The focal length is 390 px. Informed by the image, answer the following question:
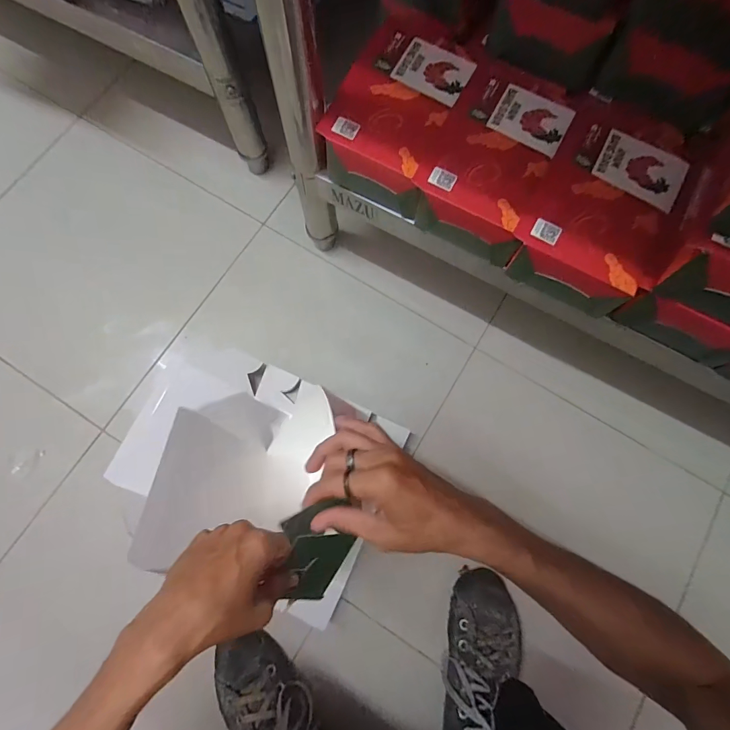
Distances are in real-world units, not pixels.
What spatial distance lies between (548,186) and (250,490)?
0.464 meters

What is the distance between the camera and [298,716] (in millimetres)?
442

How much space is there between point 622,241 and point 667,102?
14.5 cm

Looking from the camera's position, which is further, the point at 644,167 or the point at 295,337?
the point at 295,337

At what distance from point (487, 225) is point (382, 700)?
0.564 m

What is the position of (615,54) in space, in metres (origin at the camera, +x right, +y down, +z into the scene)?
(0.246, -0.305, 0.388)

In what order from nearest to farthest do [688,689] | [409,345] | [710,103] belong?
[688,689]
[710,103]
[409,345]

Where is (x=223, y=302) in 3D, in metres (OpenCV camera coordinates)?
(-0.229, -0.101, 0.639)

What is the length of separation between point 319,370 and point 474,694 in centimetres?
47.9

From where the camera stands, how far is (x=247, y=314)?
25.87 inches

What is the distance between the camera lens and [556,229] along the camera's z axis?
37.1 centimetres

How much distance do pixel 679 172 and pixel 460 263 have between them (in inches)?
8.72

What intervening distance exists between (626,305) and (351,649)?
0.517 meters

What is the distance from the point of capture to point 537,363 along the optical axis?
1.976 ft

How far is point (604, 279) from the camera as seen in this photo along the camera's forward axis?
36.4cm

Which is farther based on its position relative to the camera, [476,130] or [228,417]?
[228,417]

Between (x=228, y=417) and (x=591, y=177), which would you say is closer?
(x=591, y=177)

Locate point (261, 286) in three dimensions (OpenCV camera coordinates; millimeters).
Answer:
(-174, -133, 664)

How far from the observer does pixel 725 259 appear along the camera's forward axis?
0.977 feet

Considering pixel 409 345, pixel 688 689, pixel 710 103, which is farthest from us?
pixel 409 345

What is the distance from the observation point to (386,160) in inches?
15.50

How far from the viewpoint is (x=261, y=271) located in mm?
660

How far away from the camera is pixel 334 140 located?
0.397 metres
